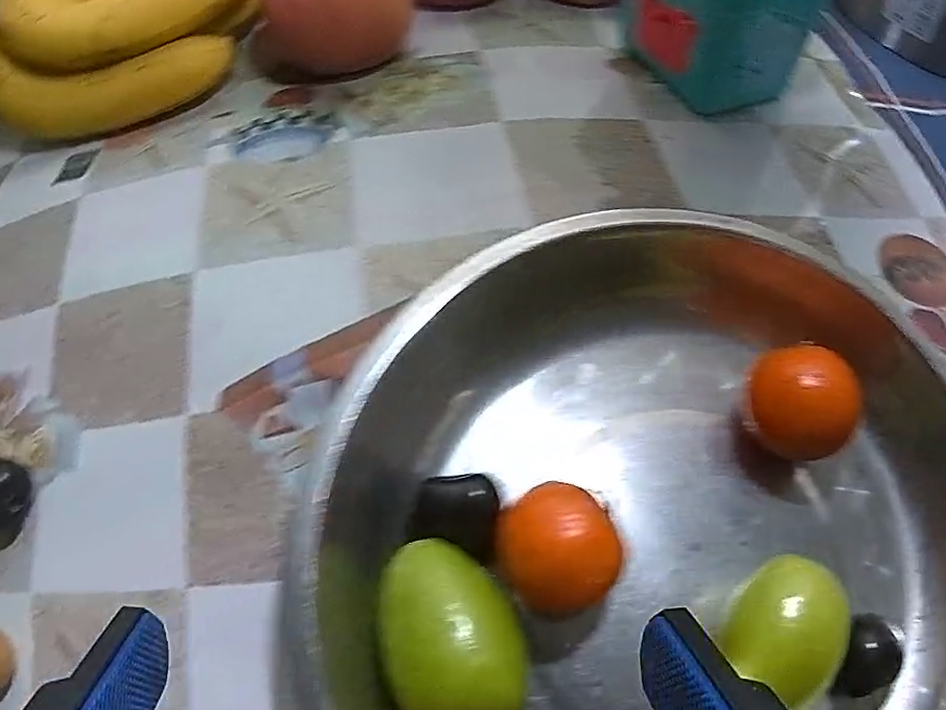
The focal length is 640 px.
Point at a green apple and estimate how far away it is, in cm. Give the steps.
Position in the image: (452, 638)
Opposite edges: (379, 648), (521, 630)
Apparent span = sqrt((521 - 379)^2 + (648 - 630)^2) = 143 px
Real span ≈ 3.7 cm
Distance from the camera = focal length * real span / apparent span = 640 * 3.7 / 143 = 16.6 cm
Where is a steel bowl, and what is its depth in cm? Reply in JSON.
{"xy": [591, 350], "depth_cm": 21.0}
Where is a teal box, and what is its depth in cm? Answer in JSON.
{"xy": [724, 44], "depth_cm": 20.9}
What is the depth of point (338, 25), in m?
0.245
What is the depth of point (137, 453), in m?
0.219
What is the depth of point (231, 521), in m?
0.207
